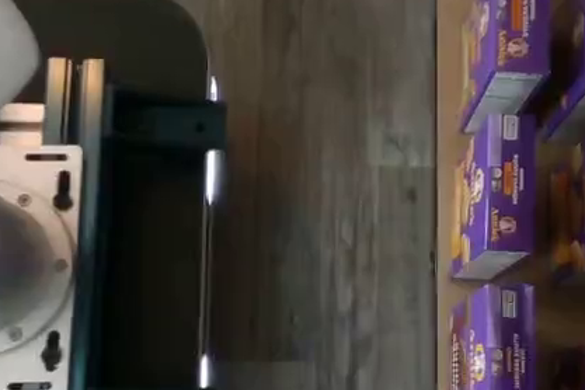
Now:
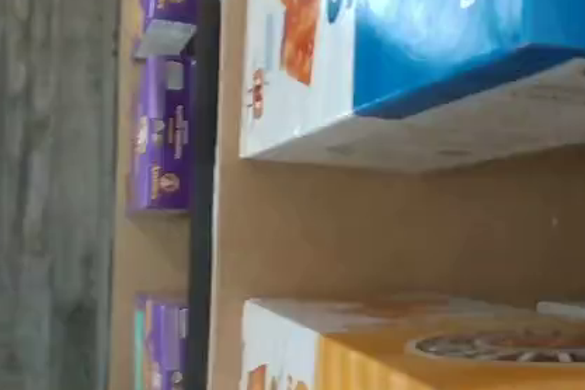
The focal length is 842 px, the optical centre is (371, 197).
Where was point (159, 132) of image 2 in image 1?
[498, 361]
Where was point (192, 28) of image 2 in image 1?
[522, 256]
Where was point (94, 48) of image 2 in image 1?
[410, 267]
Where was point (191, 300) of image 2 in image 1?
out of view
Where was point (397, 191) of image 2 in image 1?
out of view
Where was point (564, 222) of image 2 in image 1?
out of view
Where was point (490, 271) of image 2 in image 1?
out of view
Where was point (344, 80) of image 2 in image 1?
out of view
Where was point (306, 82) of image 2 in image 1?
out of view
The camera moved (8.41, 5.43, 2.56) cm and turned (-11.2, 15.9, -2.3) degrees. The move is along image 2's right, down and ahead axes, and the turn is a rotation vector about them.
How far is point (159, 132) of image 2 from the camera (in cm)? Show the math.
In image 1: (498, 361)
Lens distortion: small
Without the rotation = (498, 361) rotated by (11.2, -15.9, 2.3) degrees = (259, 193)
Parallax in x = 259 - 159 = 100 px
Pixels from centre = 259 - 371 = -112 px
Depth = (focal length × move right - pixels from centre × move ahead) / parallax = (842 × 8.41 - (-112) × 2.56) / 100 = (7081.22 - (-286.72)) / 100 = 7367.94 / 100 = 73.7 cm
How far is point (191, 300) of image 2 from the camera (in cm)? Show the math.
In image 1: out of view, so can't triangulate
Depth by eye ≈ 36.9 cm
